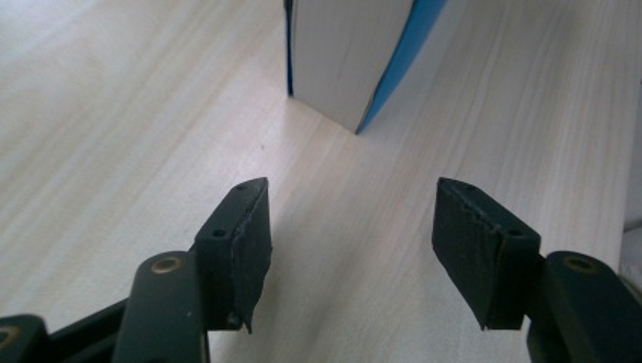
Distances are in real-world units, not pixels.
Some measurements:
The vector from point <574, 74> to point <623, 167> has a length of 58 mm.
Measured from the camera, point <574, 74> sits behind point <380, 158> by 38 mm.
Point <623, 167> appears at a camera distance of 167 mm.
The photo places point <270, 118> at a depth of 147 mm.
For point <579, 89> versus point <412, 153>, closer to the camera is point <412, 153>.
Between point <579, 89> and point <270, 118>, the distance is 173 mm.
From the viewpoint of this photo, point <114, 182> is 128 mm away.
